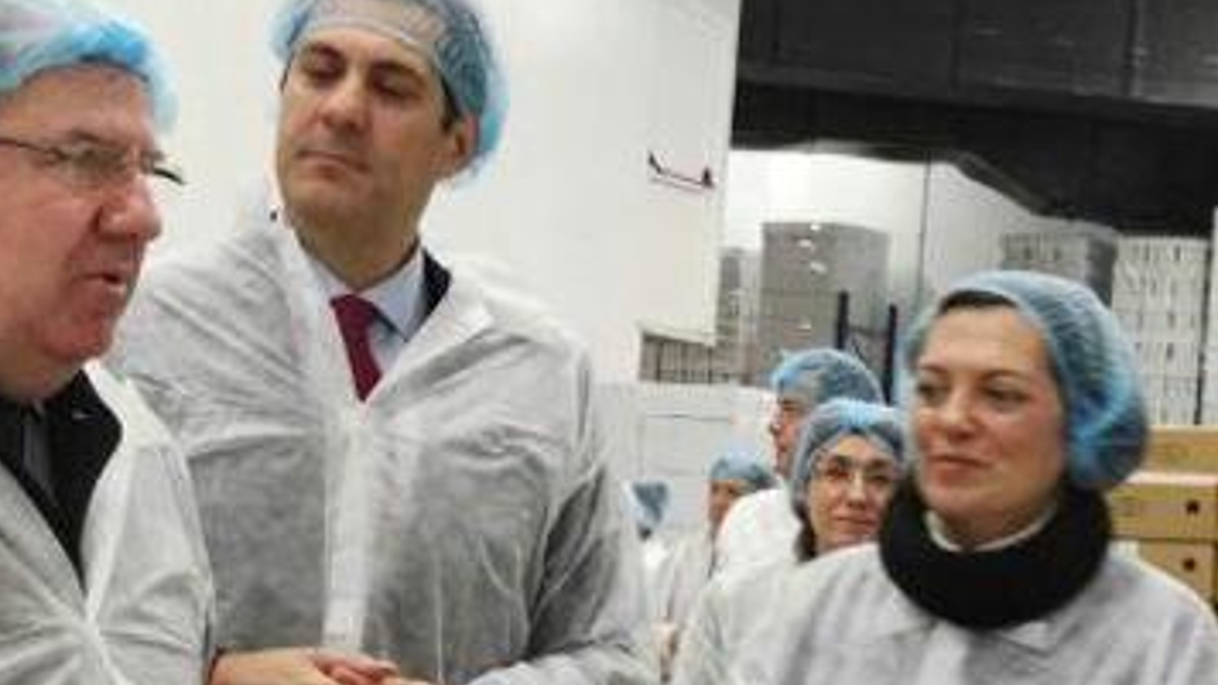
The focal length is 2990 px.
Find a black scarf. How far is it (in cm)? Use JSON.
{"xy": [993, 573], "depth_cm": 253.8}
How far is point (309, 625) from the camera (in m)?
2.46
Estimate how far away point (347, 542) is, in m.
2.47
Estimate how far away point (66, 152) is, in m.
2.15
